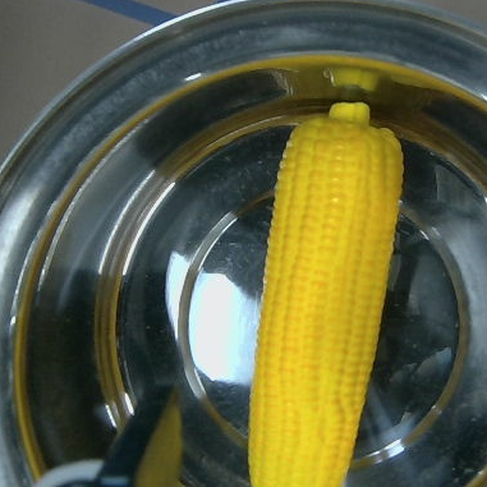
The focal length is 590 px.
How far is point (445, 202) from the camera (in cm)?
26.8
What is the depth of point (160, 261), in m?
0.267
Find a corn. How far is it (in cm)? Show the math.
Position in the image: (341, 164)
Opposite edges: (265, 288), (381, 305)
Span in the image = sqrt((381 - 265)^2 + (305 - 288)^2) = 117 px
Actual span: about 4.6 cm
Depth = focal length * actual span / span in the image = 590 * 4.6 / 117 = 23.2 cm
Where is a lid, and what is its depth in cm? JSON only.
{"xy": [106, 283], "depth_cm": 24.7}
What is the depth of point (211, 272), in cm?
27.8
